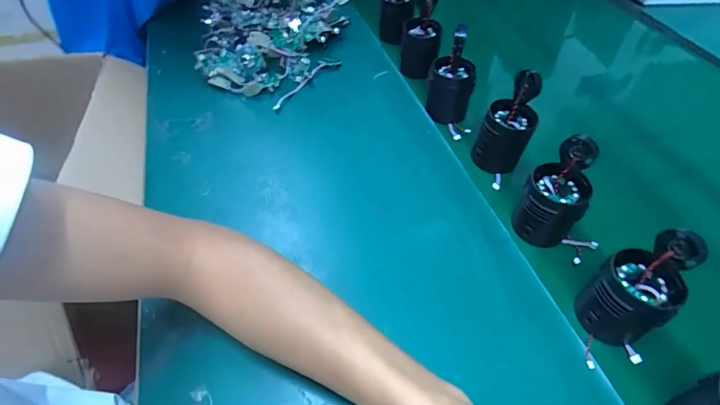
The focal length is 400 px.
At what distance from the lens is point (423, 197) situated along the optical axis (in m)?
0.439

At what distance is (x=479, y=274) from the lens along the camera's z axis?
37.2cm

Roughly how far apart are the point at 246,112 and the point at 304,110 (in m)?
0.076

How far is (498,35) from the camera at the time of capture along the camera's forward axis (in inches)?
43.39

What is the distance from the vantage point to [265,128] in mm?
499

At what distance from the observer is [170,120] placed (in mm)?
496

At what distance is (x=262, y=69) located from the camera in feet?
1.774

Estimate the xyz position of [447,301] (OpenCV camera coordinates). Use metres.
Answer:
(0.081, 0.091, 0.368)

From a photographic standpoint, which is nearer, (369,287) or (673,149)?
(369,287)

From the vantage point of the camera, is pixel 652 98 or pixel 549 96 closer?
pixel 652 98

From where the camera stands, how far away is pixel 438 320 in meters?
0.363

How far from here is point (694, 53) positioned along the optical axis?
82.9cm

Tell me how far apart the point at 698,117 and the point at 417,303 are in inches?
37.17

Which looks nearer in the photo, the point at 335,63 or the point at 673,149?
the point at 335,63

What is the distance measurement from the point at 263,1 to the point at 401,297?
50.0cm

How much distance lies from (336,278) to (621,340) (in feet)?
0.820

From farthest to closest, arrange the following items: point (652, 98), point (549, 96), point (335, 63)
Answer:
1. point (549, 96)
2. point (652, 98)
3. point (335, 63)

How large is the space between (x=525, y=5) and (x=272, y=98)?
2.779 ft

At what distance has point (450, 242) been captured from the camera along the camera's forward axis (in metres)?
0.397

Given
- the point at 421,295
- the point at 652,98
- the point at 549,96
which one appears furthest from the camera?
the point at 549,96

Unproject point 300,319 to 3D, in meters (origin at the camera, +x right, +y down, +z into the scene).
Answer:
(-0.041, 0.081, 0.275)

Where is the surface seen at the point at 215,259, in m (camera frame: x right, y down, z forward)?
(-0.105, 0.042, 0.289)

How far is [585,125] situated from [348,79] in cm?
81.3
